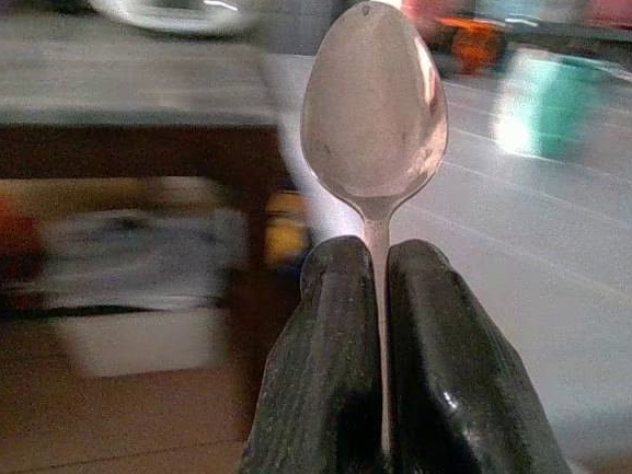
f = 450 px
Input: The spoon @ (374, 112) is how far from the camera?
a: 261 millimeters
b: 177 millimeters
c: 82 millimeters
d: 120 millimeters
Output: d: 120 millimeters
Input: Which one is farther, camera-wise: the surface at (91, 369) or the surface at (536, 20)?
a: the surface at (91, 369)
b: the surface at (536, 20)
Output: a: the surface at (91, 369)
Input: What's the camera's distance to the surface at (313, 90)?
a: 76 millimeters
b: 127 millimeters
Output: b: 127 millimeters
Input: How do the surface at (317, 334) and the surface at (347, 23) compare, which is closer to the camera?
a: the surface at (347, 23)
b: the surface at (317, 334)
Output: b: the surface at (317, 334)
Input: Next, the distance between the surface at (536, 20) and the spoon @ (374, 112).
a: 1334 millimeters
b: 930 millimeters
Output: b: 930 millimeters
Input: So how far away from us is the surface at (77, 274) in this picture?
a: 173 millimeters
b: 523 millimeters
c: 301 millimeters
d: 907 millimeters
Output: d: 907 millimeters
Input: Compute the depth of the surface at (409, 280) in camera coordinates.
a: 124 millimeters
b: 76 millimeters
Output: b: 76 millimeters
